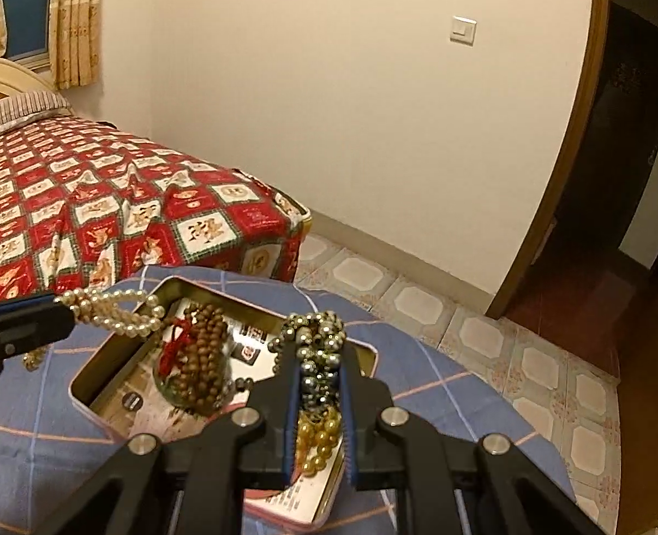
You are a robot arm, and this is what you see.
### The point at (129, 524) or the point at (386, 337): which one is farther away from the camera?
The point at (386, 337)

### The point at (58, 257) or the point at (34, 303): which one is farther away from the camera?
The point at (58, 257)

### The point at (204, 383) or the point at (403, 138): which one is farther away from the camera?
The point at (403, 138)

### Please tell me the depth of the point at (402, 41) as seen from the camera. (Unit: millimeters) Roughly is fine.
1014 millimeters

### The point at (204, 383) and the point at (402, 41): distance, in millimeters? Roughly is fine.
1272 millimeters

### How far is it from the point at (403, 138) over to the point at (34, 303), in millimeters? Roughly is fine.
1288 millimeters

### how far the point at (58, 257) from the point at (129, 524)
(Unit: millimeters) Roughly is fine.
435 millimeters

